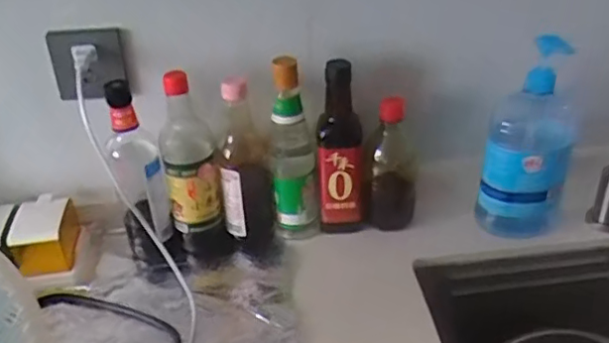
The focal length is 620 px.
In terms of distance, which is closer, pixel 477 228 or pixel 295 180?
pixel 295 180

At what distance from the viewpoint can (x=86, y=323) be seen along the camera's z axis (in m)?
0.76

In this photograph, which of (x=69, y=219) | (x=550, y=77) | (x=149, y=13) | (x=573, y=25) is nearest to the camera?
(x=573, y=25)

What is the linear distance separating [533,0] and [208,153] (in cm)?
44.4

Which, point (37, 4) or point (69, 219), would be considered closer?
point (69, 219)

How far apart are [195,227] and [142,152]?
0.12 metres

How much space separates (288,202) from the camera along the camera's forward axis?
0.84 metres

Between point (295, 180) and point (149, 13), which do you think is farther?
point (149, 13)

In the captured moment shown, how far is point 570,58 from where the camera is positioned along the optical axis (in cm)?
76.2

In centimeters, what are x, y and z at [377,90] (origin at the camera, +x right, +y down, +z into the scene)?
(10.8, -12.0, 90.9)

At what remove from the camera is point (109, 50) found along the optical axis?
77.1cm

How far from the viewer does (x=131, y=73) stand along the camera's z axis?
80.4 centimetres

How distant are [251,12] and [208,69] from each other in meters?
0.18

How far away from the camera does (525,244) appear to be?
851 millimetres

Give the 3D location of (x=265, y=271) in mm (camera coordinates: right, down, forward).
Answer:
(-53, 134, 833)

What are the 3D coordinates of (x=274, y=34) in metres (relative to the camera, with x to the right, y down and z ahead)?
(-0.044, -0.199, 0.892)

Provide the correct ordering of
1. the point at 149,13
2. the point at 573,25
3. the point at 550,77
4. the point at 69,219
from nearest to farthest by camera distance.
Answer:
the point at 573,25 < the point at 550,77 < the point at 69,219 < the point at 149,13

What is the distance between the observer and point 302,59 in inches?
36.27

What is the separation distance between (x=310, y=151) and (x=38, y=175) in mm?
389

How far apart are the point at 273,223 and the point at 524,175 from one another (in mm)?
345

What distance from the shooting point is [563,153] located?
0.80 metres

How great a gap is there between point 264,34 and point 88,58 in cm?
25.9

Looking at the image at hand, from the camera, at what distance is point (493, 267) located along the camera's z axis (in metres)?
0.86
